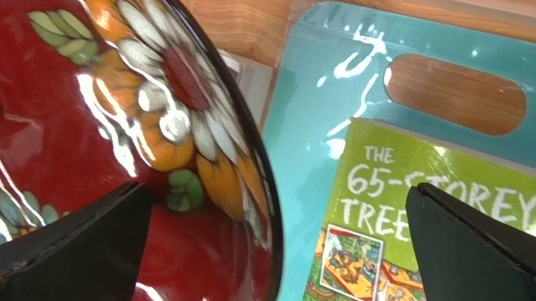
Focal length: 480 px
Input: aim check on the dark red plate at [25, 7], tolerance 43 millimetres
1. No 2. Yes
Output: 1. No
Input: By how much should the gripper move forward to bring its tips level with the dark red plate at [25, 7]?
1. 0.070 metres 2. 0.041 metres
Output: 2. 0.041 metres
